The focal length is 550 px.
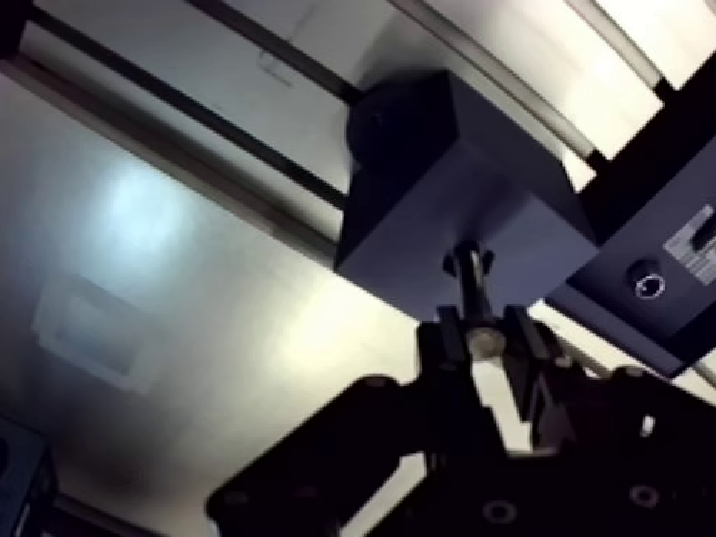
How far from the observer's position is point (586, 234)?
19.7 centimetres

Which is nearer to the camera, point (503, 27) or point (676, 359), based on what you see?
point (503, 27)

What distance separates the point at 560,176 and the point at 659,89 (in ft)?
0.245

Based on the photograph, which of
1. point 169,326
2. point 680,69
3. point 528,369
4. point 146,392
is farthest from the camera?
point 146,392

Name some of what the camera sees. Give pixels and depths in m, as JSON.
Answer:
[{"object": "block", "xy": [453, 186], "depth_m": 0.185}, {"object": "bolt", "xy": [468, 282], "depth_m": 0.187}]

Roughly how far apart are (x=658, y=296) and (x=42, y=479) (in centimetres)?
54.3

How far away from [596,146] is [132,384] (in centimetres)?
34.2

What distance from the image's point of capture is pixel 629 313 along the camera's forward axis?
0.976 feet

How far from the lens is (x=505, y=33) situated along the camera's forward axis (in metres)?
0.213

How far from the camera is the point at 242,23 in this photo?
0.736 feet

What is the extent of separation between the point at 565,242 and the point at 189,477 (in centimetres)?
40.7

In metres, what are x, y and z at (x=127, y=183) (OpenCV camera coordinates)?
(-0.118, -0.043, 0.261)

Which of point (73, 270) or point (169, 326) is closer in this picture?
point (73, 270)

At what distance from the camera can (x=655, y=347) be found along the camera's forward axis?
11.32 inches

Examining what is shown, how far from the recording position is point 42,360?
0.367 metres

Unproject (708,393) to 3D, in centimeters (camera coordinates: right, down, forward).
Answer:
(27.2, 9.8, 35.7)

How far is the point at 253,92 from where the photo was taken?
24.0cm

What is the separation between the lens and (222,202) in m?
0.268
